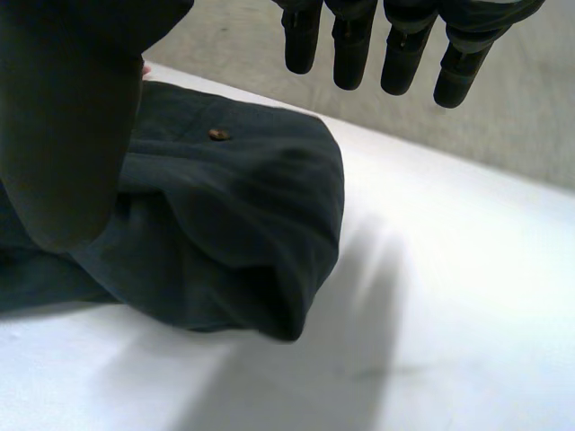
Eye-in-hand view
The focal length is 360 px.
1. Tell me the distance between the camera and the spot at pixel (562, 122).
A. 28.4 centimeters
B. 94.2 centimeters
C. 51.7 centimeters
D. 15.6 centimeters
C. 51.7 centimeters
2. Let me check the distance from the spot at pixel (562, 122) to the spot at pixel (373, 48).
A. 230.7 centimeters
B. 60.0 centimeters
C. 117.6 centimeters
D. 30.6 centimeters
D. 30.6 centimeters
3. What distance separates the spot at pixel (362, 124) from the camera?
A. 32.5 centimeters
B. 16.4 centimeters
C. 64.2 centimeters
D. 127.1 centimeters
C. 64.2 centimeters
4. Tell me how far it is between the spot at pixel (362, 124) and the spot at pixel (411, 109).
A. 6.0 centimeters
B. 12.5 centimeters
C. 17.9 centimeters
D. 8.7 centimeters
D. 8.7 centimeters
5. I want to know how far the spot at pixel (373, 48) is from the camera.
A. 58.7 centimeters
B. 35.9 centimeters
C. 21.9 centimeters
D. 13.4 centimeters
A. 58.7 centimeters
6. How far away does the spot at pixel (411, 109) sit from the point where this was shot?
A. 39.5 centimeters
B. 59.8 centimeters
B. 59.8 centimeters
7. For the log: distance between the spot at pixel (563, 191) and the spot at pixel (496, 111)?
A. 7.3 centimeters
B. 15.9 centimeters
B. 15.9 centimeters
